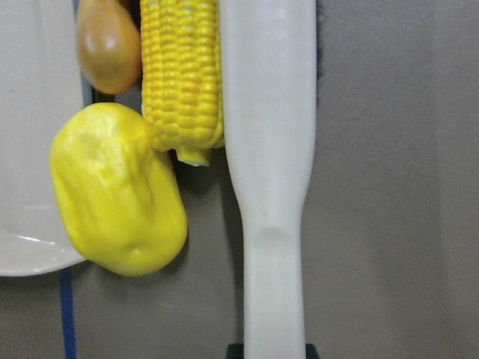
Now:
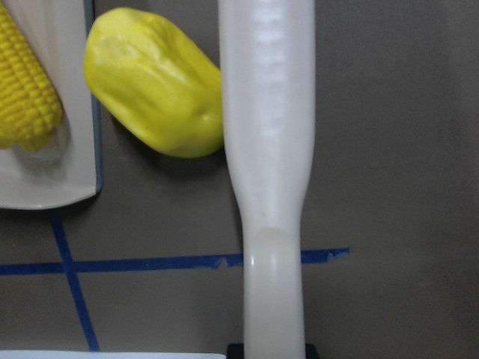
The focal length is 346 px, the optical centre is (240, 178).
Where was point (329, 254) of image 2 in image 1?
out of view
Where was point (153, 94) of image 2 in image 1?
moved
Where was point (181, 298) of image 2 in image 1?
out of view
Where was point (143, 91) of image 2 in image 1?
moved
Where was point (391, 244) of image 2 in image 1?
out of view
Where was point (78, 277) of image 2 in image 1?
out of view
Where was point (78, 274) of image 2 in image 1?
out of view
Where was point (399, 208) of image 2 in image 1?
out of view
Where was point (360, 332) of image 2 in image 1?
out of view
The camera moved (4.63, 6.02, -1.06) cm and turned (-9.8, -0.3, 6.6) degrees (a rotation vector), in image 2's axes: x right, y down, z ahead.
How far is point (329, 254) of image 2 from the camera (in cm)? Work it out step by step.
Match in image 1: out of view, so can't triangulate
Depth by eye ≈ 23.1 cm
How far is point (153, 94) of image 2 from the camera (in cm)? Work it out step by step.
Match in image 1: it moved, so can't triangulate
Depth by eye ≈ 17.2 cm
